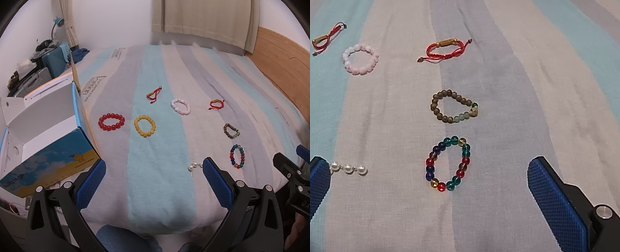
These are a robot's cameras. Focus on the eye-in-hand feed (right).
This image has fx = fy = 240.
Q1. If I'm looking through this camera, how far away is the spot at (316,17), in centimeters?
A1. Depth: 46 centimeters.

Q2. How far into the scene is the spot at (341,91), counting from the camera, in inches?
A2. 13 inches or so.

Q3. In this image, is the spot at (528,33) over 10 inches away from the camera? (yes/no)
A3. Yes

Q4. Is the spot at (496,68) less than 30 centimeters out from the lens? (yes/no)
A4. No

